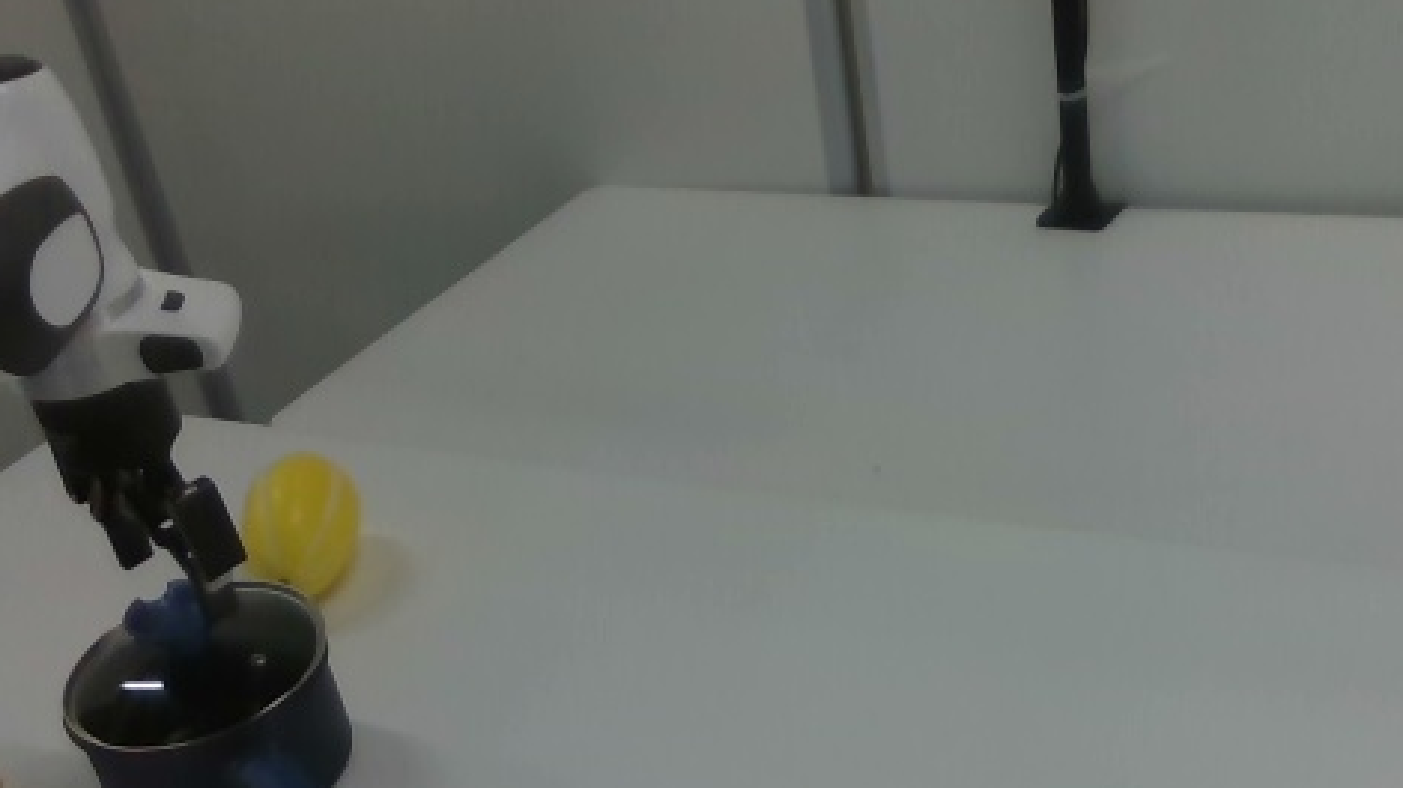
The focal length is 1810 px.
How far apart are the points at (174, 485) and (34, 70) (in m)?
0.246
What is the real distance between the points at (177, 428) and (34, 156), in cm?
19.8
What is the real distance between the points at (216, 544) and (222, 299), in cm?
15.3
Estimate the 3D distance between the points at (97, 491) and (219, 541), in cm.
8.4
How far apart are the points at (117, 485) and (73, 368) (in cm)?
11.1
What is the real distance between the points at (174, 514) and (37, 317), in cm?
18.7
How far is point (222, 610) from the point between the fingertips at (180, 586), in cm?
5.6
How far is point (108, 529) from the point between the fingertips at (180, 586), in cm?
5.7
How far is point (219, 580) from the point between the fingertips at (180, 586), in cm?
6.0
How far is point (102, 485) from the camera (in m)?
1.093
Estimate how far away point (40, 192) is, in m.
0.915
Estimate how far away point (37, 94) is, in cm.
92.7
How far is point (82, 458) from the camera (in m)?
1.046
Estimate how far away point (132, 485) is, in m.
1.079
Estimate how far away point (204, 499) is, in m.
1.062
